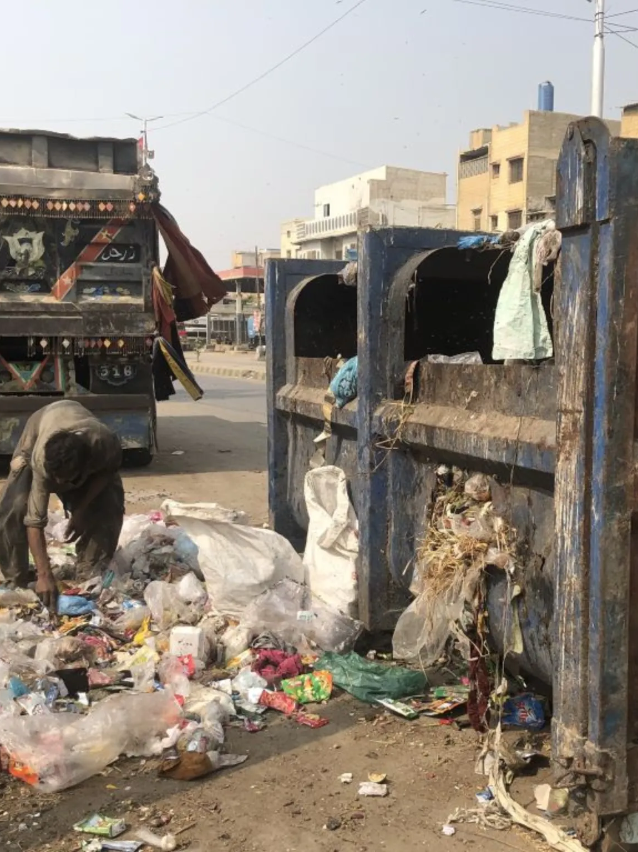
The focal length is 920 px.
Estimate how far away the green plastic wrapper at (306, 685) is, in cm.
347.9
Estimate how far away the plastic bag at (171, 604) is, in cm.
422.7
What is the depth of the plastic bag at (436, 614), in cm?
297.3
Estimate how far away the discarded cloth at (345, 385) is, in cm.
375.6
